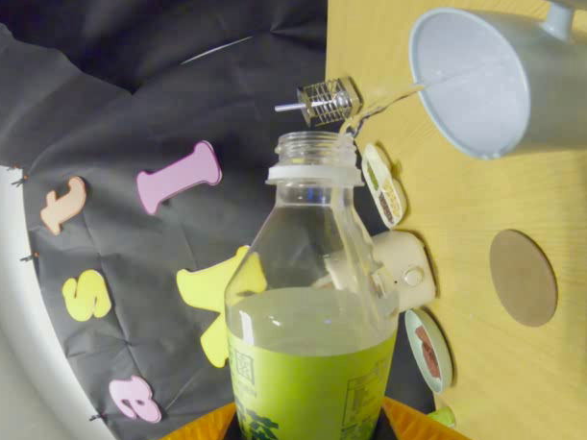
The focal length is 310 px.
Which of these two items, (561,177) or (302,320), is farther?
(561,177)

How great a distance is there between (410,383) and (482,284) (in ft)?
1.674

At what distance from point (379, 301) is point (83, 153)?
118.5 centimetres

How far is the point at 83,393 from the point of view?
928 millimetres

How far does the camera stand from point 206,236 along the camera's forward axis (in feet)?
2.801

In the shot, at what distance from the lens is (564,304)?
191 millimetres

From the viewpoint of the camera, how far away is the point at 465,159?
0.340 metres

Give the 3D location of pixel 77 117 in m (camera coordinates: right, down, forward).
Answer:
(-0.751, -0.460, 0.826)

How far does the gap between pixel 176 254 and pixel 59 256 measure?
557 mm

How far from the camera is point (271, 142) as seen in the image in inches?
32.77

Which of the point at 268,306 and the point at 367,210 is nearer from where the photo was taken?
the point at 268,306

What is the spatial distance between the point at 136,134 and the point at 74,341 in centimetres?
92.1

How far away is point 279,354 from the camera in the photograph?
79 mm

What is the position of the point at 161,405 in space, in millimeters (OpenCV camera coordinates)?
(-499, 738, 847)

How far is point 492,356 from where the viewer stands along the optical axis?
367 millimetres

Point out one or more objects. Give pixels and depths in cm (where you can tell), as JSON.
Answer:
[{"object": "round brown coaster", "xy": [523, 277], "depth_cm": 26.7}, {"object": "clear bottle", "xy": [310, 345]}, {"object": "pale mug-shaped cup", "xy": [522, 81]}, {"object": "thin clear strand", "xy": [387, 103]}]

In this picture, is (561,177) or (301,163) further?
(561,177)

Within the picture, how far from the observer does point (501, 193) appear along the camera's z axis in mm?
280
